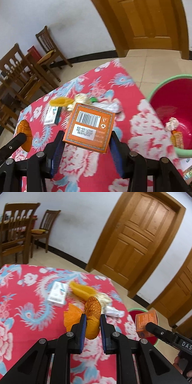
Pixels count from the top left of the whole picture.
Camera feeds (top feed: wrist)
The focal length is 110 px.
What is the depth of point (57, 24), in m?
1.314
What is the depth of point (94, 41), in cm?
136.9
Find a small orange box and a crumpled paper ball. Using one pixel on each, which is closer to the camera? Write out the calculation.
Small orange box: at (90, 127), depth ≈ 10.5 cm
Crumpled paper ball: at (172, 123), depth ≈ 35.4 cm
Depths: 10.5 < 35.4
Answer: small orange box
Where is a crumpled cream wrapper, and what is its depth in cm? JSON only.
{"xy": [81, 97], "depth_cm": 26.6}
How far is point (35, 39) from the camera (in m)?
1.770
